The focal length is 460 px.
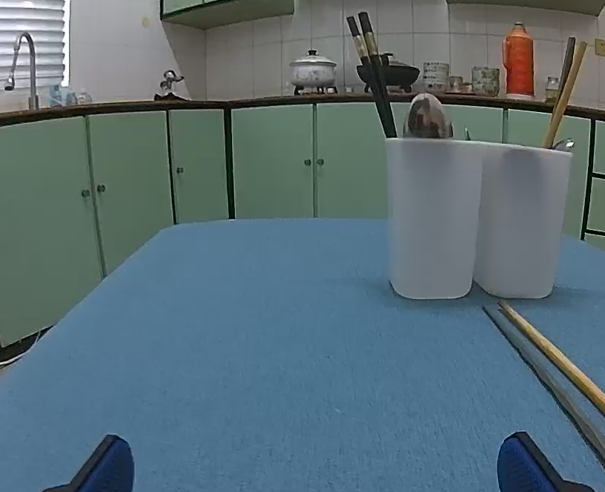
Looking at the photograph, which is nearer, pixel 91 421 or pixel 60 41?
pixel 91 421

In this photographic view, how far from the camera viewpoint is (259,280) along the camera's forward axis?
39.1 centimetres

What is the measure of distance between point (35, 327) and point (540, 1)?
2516 millimetres

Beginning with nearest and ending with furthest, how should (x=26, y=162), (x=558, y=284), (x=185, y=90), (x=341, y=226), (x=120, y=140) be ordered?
(x=558, y=284) → (x=341, y=226) → (x=26, y=162) → (x=120, y=140) → (x=185, y=90)

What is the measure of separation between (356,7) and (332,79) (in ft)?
1.715

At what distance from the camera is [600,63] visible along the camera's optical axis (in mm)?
1788

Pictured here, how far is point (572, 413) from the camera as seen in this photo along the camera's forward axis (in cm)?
18.7

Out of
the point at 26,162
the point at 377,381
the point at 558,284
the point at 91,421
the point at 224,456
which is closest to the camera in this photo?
the point at 224,456

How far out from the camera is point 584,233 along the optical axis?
158.7cm

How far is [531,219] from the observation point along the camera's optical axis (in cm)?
32.1

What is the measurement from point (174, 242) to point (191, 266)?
0.369 ft

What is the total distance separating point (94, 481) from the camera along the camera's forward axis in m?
0.084

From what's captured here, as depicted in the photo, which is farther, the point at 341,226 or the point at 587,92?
the point at 587,92

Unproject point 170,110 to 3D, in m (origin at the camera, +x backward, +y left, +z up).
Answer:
(-1.824, 0.557, 0.586)

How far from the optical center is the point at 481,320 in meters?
0.303

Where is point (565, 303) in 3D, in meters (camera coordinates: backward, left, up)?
(-0.330, -0.217, -0.042)

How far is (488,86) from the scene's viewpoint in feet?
5.660

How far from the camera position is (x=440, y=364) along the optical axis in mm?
245

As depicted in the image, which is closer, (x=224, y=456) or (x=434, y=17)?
(x=224, y=456)

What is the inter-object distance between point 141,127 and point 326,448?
5.657ft

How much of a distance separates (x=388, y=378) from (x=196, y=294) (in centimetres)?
18.8

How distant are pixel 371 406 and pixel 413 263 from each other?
6.03 inches

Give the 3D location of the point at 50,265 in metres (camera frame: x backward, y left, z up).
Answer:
(-1.357, 0.843, -0.041)
